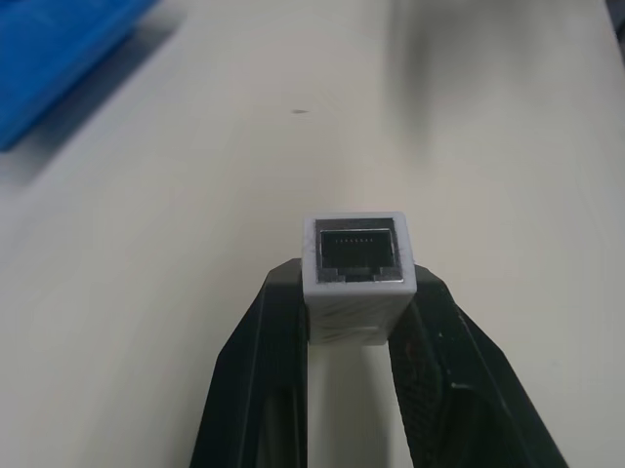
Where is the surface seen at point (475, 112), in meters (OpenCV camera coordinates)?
(0.078, -0.059, 0.183)

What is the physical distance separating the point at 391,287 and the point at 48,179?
14.4 cm

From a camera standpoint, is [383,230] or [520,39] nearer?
[383,230]

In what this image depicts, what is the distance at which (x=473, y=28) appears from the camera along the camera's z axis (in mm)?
221

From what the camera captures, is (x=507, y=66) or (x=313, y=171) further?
(x=507, y=66)

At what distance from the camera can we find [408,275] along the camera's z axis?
0.073 meters

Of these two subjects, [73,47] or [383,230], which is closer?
[383,230]

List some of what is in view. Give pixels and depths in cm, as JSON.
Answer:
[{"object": "white coupler", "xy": [358, 257], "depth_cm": 7.3}]

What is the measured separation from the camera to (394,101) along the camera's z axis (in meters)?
0.182

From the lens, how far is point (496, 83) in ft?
0.643

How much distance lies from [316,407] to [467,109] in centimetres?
15.3

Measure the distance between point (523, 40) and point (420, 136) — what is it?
4.35 inches

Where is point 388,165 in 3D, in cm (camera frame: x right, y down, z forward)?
(3.2, -3.0, 16.2)

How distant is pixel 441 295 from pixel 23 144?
172 millimetres

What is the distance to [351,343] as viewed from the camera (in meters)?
0.092

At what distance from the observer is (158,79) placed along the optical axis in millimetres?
181

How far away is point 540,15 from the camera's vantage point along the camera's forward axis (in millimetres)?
234

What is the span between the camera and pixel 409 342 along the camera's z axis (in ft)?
0.243
